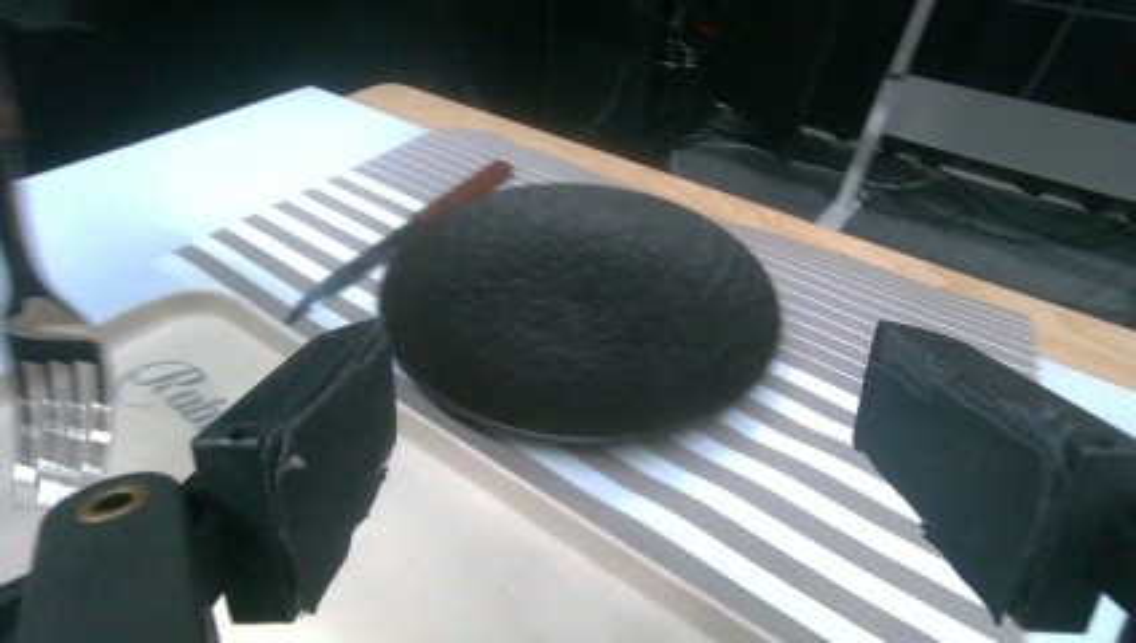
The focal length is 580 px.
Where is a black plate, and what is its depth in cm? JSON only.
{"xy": [582, 304], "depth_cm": 31.9}
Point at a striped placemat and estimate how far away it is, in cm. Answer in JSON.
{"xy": [746, 499], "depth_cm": 24.2}
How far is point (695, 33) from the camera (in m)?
1.814
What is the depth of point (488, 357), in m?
0.283
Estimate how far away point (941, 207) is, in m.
1.684
